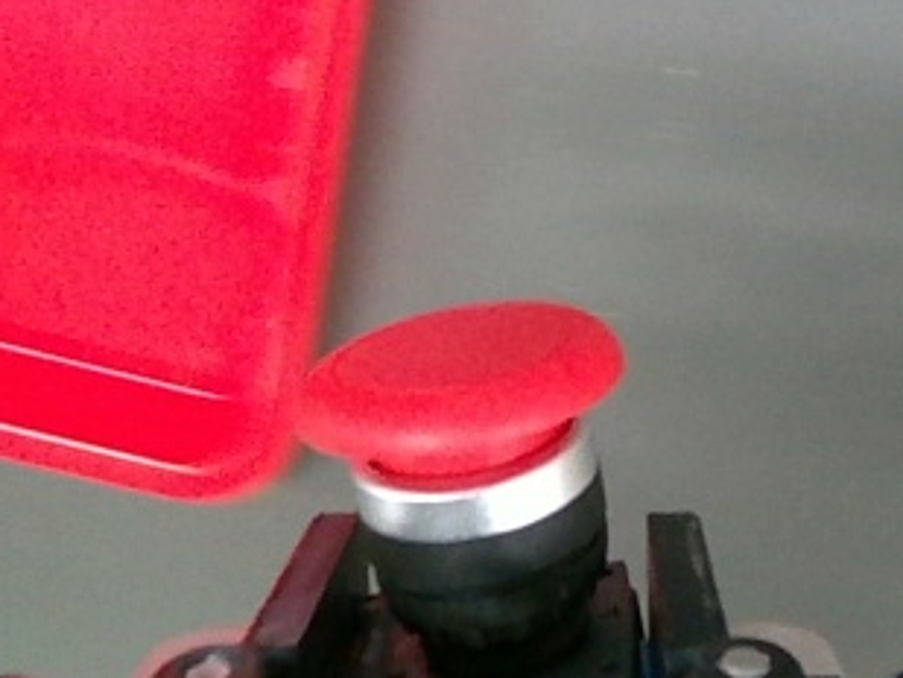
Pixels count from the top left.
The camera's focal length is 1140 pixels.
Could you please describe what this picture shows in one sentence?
A dark gripper holds a red mushroom-shaped push button with a silver collar and a black base, next to part of a red tray or bin on a plain grey surface.
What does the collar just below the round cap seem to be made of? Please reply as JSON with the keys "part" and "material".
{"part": "collar", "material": "metal, or metal-look plastic"}
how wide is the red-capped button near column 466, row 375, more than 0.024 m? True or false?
True
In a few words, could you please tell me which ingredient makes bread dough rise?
Yeast
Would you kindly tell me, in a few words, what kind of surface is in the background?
A plain, smooth grey surface
